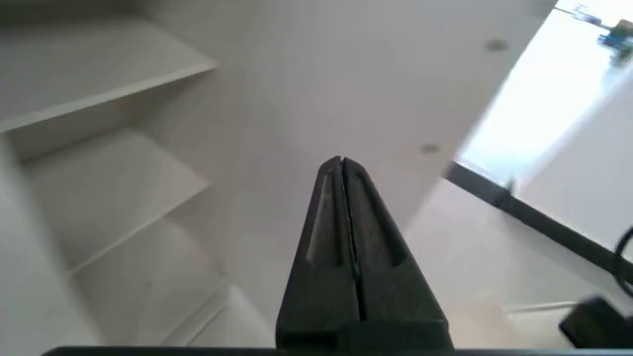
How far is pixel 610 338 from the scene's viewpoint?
0.670 feet

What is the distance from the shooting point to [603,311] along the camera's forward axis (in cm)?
21.2
